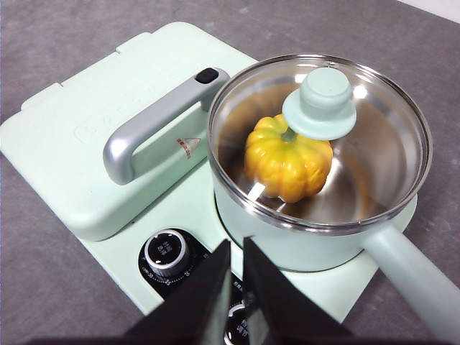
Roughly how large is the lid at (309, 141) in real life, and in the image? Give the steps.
Physical size ≈ 15.3 cm
Opposite edges: (208, 127), (430, 159)
Size in the image = √((430 − 208)² + (159 − 127)²) = 224 px
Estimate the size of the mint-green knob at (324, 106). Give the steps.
Physical size ≈ 4.2 cm
Opposite edges: (298, 133), (348, 83)
Size in the image = √((348 − 298)² + (133 − 83)²) = 71 px
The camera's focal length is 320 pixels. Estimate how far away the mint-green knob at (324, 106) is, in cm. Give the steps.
Depth = focal length × physical size / size in the image = 320 × 4.2 / 71 = 18.9 cm
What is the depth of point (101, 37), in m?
0.538
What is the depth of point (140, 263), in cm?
27.0
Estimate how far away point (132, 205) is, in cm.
28.1
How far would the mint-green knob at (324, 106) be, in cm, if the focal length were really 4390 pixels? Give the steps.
Depth = focal length × physical size / size in the image = 4390 × 4.2 / 71 = 259.7 cm
